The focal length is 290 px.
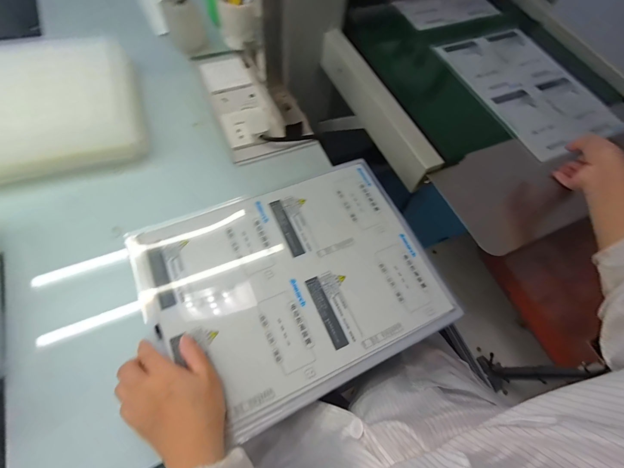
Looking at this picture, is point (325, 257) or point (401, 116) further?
point (401, 116)

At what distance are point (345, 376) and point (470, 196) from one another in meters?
0.496

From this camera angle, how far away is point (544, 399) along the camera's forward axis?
0.241 metres

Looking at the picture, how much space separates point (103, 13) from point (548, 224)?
42.36 inches

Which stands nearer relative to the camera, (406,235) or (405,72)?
(406,235)

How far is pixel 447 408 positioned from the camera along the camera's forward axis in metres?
0.317

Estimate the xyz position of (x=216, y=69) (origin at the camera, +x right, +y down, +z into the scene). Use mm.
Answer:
(-206, -353, 630)

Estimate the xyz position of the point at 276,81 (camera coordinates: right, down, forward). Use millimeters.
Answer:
(-69, -296, 569)

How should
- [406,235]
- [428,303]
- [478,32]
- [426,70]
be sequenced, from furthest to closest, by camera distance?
[426,70]
[478,32]
[406,235]
[428,303]

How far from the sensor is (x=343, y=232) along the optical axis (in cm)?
44.0

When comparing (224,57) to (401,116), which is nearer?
(401,116)

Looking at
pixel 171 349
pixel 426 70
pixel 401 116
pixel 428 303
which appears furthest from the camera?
pixel 426 70

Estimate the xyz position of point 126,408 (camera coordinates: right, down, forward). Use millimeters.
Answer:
(-196, 185, 311)

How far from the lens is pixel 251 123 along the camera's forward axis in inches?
21.71

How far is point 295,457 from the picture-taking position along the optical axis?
357 millimetres

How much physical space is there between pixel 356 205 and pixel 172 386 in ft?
1.107

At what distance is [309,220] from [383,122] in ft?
0.900

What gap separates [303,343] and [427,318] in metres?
0.171

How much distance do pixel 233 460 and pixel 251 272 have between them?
202 millimetres

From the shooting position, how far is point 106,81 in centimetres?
49.0

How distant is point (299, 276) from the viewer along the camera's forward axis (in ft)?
1.325

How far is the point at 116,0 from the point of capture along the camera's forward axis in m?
0.687

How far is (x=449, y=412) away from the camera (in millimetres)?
311
